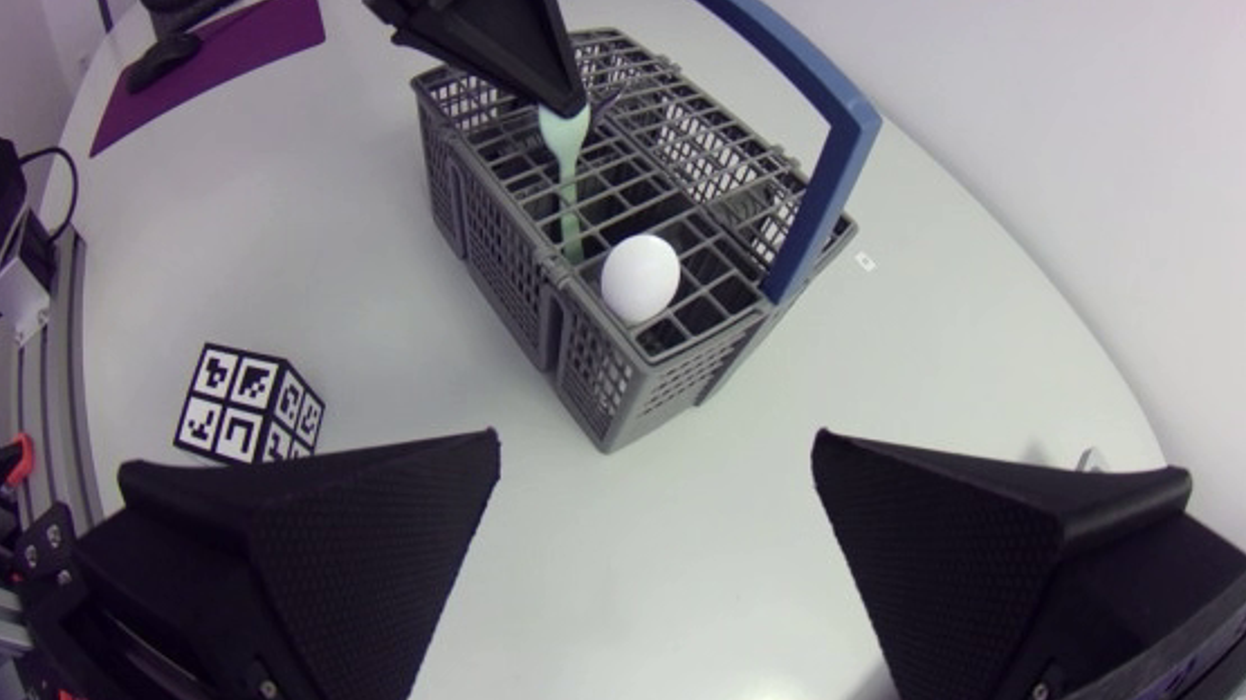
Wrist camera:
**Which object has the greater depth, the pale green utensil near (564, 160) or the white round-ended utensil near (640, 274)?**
pale green utensil

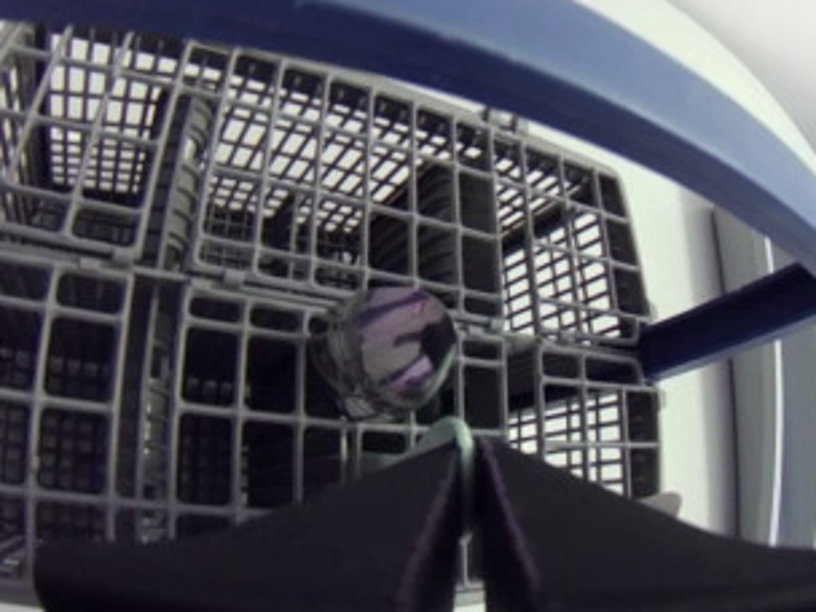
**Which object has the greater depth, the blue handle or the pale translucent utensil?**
pale translucent utensil

